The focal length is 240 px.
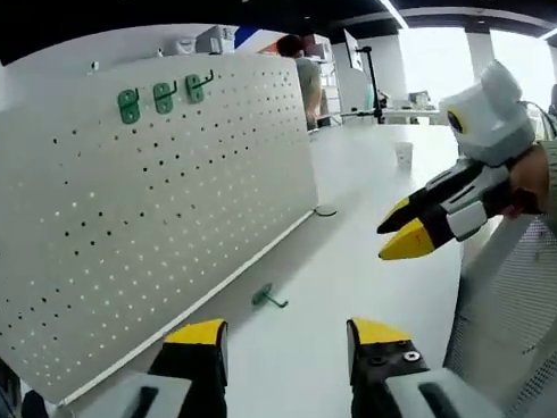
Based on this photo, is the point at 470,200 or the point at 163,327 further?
the point at 163,327

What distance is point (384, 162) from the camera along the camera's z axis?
2.781 feet

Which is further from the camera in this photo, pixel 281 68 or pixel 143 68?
pixel 281 68

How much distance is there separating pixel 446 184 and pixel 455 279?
0.19 meters

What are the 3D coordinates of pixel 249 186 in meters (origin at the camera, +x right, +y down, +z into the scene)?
(-0.051, -0.039, 0.419)

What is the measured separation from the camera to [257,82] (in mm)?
394

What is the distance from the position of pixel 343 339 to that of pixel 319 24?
5.21 meters

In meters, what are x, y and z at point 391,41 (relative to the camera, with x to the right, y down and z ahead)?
(2.474, -3.727, 3.939)

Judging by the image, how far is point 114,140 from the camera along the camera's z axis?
0.23 metres

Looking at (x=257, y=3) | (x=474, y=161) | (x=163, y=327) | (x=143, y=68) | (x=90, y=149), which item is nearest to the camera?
(x=474, y=161)

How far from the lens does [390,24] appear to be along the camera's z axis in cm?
362.5

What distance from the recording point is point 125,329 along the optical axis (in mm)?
258

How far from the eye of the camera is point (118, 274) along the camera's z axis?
0.832 feet

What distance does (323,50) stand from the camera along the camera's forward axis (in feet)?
13.11

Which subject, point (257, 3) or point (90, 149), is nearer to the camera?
point (90, 149)

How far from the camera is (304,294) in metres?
0.35

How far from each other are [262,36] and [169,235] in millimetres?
4603

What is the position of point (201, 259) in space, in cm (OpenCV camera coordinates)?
(-12.0, 7.9, 35.8)

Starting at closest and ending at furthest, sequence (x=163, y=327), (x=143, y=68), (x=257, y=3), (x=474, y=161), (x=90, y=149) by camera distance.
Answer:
(x=474, y=161)
(x=90, y=149)
(x=143, y=68)
(x=163, y=327)
(x=257, y=3)

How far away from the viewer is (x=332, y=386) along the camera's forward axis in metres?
0.20

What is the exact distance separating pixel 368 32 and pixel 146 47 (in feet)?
14.87

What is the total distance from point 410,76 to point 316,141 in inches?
172.99

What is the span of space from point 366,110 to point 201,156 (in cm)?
213.2
